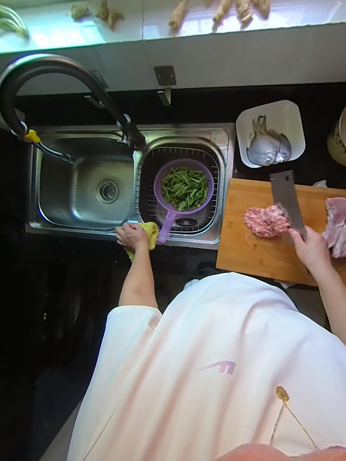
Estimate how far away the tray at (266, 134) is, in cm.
54.0
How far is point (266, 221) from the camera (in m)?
0.485
